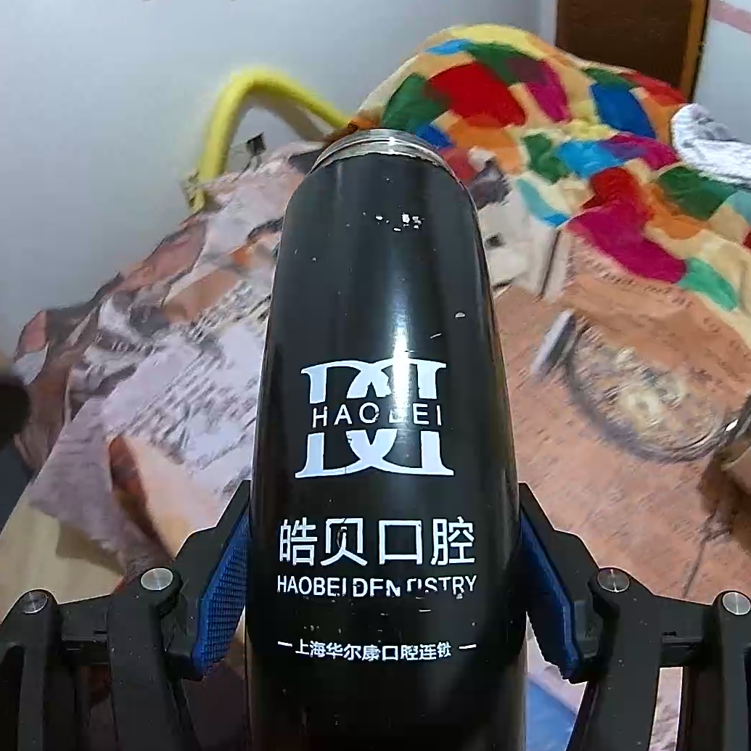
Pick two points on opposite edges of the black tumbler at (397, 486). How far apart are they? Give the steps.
Actual size ≈ 5.1 cm
Opposite edges: (252, 486), (516, 486)
Apparent size = 516 − 252 = 264 px
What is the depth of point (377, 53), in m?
1.401
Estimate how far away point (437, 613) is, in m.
0.064
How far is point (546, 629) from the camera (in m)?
0.070
